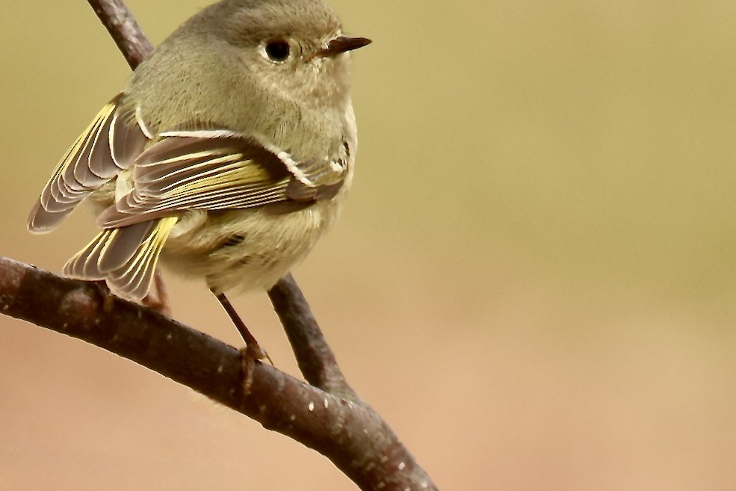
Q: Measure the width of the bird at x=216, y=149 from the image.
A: 2.0 inches
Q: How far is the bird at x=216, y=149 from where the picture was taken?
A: 13.4 inches
